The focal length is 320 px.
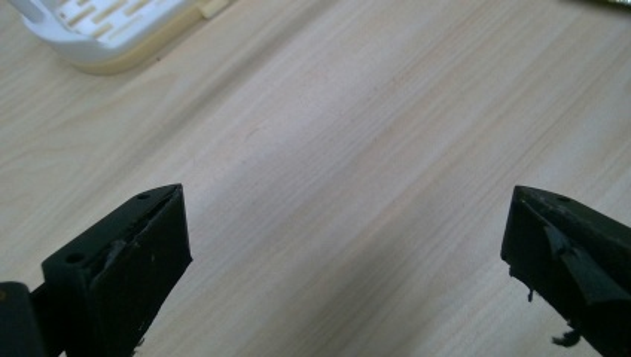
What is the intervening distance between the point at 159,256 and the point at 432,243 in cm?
11.0

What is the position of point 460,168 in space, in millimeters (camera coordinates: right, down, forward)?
(68, -4, 150)

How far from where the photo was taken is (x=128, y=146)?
16.6cm

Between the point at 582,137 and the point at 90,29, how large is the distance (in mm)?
260

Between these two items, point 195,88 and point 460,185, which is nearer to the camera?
point 460,185

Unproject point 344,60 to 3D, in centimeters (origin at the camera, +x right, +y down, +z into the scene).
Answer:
(1.6, -6.3, 17.3)

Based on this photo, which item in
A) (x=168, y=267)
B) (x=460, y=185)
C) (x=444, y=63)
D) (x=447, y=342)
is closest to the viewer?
(x=168, y=267)

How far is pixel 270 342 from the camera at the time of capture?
132mm

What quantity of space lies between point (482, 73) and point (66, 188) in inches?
8.66

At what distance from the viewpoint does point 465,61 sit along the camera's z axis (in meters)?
0.168

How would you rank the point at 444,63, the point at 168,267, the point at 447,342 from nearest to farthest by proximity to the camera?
the point at 168,267 < the point at 447,342 < the point at 444,63

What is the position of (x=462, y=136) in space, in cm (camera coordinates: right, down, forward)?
(7.1, -2.0, 15.5)

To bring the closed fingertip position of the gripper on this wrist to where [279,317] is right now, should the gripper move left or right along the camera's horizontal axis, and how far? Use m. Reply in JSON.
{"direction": "left", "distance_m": 0.025}

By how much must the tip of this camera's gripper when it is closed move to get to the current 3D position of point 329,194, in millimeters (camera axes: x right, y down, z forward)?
(-3, 1, 38)

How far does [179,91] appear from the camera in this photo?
0.572 feet

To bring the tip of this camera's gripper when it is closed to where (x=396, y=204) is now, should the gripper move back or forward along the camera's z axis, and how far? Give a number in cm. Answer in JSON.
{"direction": "forward", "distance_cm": 3.4}

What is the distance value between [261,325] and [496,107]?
0.150 meters

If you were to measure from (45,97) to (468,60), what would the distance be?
23.3 cm

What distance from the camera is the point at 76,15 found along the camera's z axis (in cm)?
18.1

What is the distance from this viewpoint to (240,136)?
163 millimetres

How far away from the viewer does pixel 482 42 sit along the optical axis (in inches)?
6.72

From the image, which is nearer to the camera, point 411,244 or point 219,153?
point 411,244

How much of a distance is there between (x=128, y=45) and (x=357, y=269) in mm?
165

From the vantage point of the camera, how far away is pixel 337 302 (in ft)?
0.443

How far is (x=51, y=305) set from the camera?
56mm

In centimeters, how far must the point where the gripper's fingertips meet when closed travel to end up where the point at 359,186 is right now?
3.9

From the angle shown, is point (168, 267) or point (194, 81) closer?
point (168, 267)
